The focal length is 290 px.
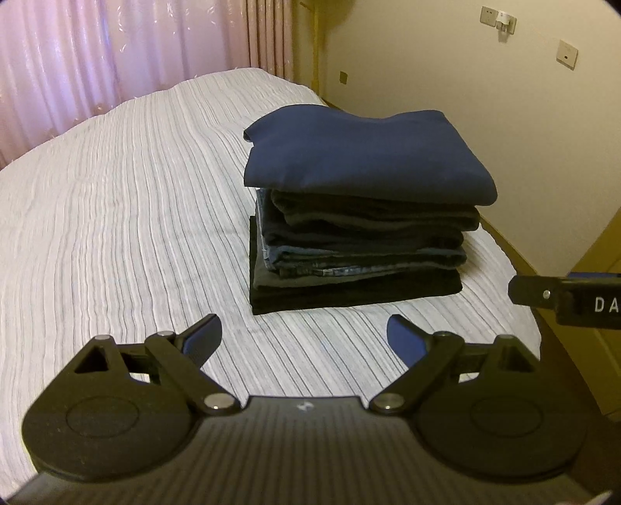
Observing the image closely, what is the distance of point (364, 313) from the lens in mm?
403

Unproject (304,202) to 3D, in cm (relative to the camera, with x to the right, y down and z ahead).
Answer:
(-0.6, -6.0, 33.2)

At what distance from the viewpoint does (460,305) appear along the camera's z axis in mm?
416

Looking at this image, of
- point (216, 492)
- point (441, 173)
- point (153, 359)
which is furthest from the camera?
point (441, 173)

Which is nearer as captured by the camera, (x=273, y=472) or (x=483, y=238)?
(x=273, y=472)

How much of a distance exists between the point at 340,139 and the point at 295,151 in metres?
0.06

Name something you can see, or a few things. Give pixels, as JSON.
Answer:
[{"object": "striped white bedspread", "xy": [117, 218]}]

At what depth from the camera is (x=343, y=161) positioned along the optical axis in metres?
0.31

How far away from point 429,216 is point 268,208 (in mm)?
206

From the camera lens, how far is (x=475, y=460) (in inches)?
1.49

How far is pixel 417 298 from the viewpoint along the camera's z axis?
421mm

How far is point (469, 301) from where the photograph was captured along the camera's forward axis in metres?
0.42

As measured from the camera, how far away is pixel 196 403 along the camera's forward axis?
0.196 ft

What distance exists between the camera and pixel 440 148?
1.112 feet

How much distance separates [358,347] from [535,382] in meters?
0.33

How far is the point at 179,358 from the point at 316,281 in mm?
316

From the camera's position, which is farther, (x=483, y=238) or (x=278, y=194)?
(x=483, y=238)

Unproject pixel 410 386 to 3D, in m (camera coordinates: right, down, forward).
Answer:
(0.027, 0.035, 0.067)
